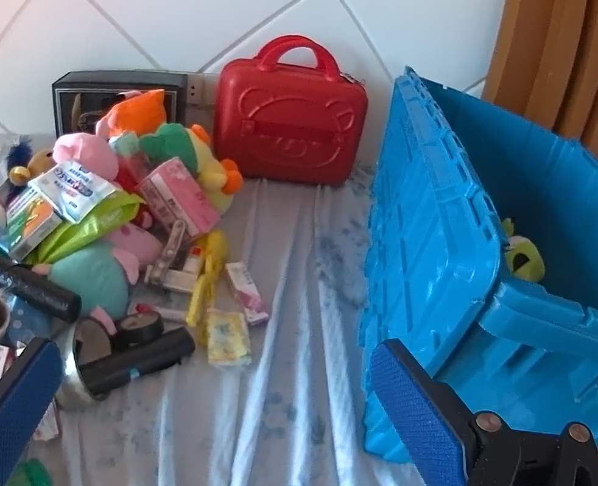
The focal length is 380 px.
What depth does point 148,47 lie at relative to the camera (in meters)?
0.69

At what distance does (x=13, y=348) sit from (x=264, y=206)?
505 millimetres

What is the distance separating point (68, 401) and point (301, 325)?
0.31m

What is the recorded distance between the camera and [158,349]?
0.40 m

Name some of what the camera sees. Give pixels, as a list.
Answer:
- green plush toy (524, 259)
- blue crate (456, 279)

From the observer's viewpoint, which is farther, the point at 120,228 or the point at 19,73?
the point at 19,73

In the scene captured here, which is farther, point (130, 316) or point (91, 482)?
point (130, 316)

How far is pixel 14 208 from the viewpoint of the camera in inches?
16.76

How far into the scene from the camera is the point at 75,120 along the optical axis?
625mm

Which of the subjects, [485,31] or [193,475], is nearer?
[193,475]

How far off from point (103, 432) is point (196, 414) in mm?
104

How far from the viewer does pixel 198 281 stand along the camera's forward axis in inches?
18.65

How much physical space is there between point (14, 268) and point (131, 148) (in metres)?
0.27

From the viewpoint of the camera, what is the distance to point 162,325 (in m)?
0.43

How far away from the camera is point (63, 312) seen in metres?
0.34

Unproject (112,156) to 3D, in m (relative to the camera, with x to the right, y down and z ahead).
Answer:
(-0.266, -0.126, 0.487)

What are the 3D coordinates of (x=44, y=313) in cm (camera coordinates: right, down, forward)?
(-28.7, 8.6, 35.6)

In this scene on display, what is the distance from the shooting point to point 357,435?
1.286ft
